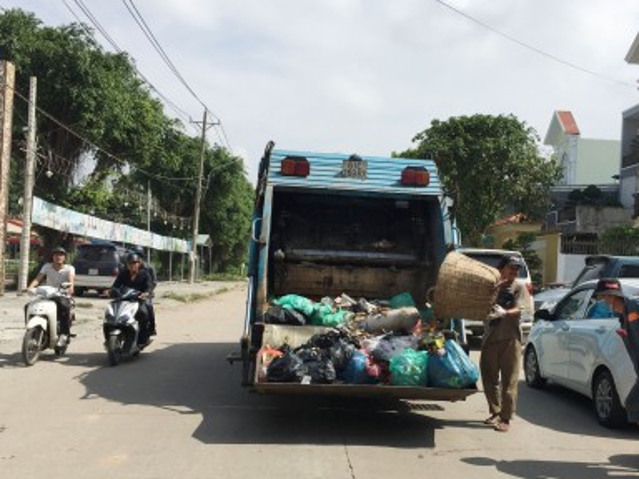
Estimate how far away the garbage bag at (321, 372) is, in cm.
700.4
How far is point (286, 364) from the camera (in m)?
6.957
